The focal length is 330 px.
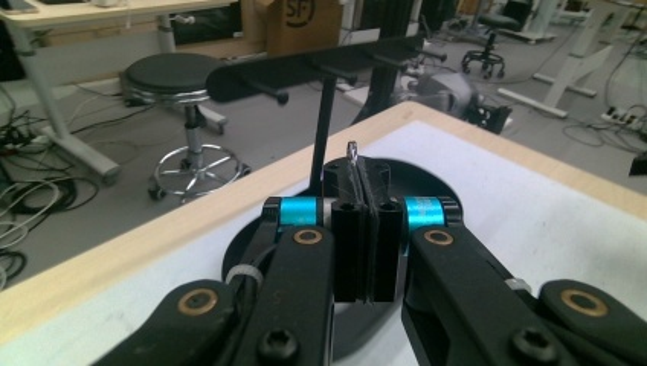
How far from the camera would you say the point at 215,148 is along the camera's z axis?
1449 millimetres

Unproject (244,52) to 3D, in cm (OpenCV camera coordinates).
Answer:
(-63.4, -105.0, 265.6)

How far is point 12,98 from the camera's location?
178.1 centimetres

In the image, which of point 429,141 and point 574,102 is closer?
point 429,141

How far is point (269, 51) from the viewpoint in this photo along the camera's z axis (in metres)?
2.701

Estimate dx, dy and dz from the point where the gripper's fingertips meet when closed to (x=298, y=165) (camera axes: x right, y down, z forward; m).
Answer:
(-0.048, -0.034, 0.384)

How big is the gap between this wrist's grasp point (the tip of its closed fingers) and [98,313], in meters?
0.273

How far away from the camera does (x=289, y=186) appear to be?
1.484ft

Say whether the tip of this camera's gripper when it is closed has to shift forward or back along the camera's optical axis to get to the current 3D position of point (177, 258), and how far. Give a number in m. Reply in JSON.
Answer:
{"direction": "forward", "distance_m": 0.209}

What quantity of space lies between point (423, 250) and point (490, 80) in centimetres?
325.1

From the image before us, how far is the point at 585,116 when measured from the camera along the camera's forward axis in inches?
94.96

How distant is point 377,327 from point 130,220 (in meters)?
1.196

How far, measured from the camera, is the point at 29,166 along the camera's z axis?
1.371 metres

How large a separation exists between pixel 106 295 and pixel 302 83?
0.813 ft

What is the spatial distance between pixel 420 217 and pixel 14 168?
1809 millimetres

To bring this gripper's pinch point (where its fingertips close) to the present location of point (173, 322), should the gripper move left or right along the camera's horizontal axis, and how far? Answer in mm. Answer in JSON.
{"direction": "left", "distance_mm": 33}

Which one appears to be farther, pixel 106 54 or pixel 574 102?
pixel 574 102

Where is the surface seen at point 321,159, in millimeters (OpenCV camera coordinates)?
(-3, -24, 336)

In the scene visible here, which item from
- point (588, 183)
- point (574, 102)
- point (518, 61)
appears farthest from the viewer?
point (518, 61)

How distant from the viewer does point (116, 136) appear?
161.6 cm

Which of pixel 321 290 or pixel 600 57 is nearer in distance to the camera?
pixel 321 290

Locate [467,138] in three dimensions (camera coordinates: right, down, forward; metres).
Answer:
(0.267, -0.084, 0.614)

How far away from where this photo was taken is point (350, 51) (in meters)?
0.274

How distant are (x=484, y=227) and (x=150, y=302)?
1.206 ft

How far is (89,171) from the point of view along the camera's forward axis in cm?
138.5

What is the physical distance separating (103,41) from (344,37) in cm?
132.1

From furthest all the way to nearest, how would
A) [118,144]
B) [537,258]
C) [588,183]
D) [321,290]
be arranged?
[118,144] → [588,183] → [537,258] → [321,290]
